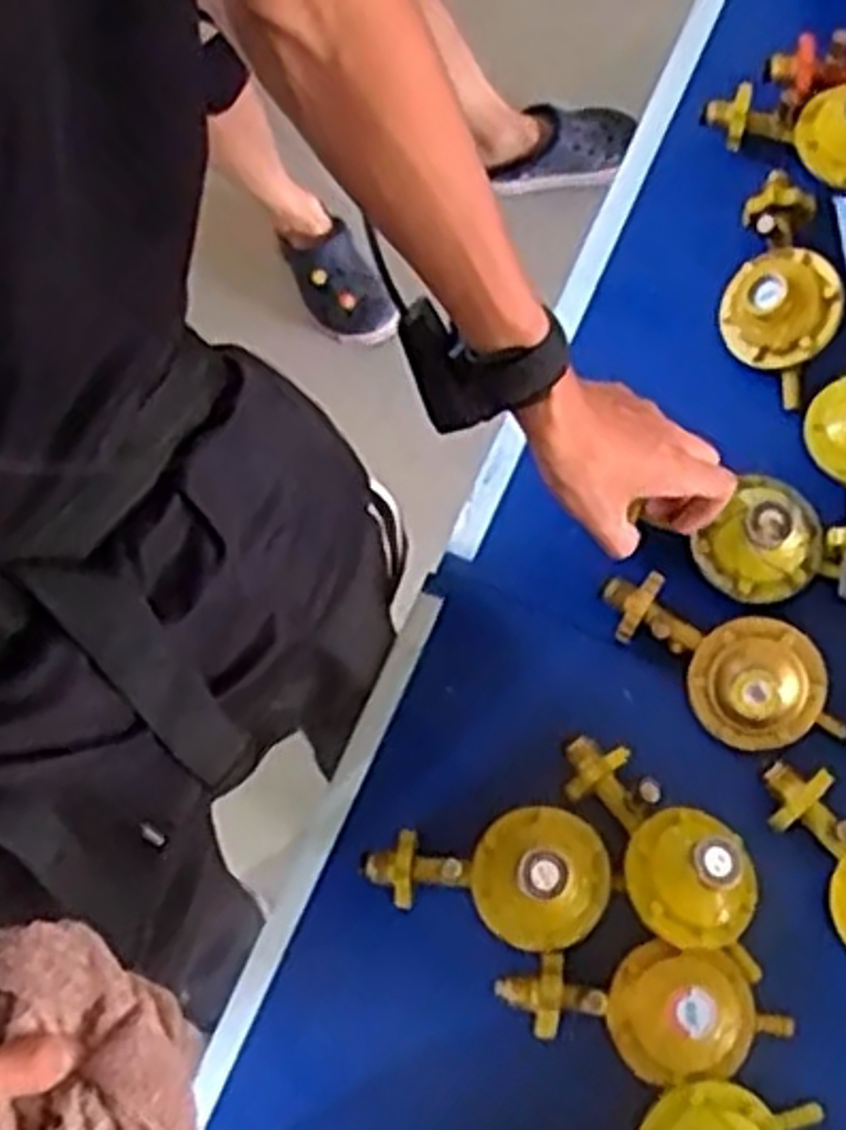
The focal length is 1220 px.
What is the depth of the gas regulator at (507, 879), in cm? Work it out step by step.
Endpoints: (371, 852), (593, 929)
True size ~ 14.2 cm
Size in the image = sqrt((593 - 371)**2 + (929 - 852)**2) = 235 px
Distance = focal length * true size / size in the image = 1220 * 14.2 / 235 = 73.7 cm
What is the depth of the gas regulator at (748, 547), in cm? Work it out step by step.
Endpoints: (802, 495), (722, 594)
True size ~ 8.1 cm
Size in the image = sqrt((802 - 722)**2 + (594 - 495)**2) = 127 px
Distance = focal length * true size / size in the image = 1220 * 8.1 / 127 = 77.8 cm
